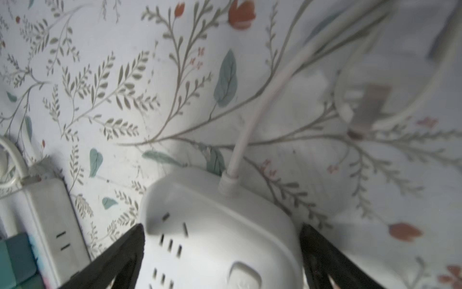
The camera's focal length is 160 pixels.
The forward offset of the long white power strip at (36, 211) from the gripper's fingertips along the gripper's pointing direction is 52mm.
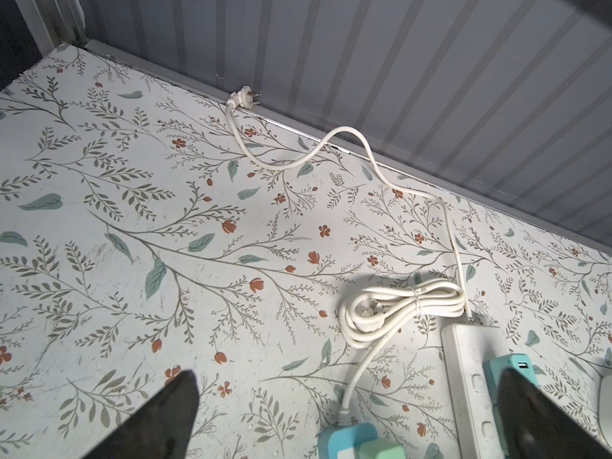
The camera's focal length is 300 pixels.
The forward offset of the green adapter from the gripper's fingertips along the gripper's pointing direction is 67mm.
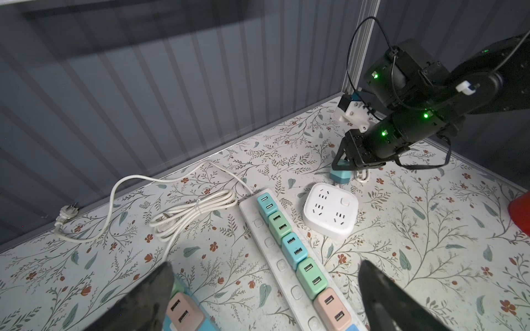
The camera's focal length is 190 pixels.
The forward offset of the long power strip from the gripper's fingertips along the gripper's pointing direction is 102mm.
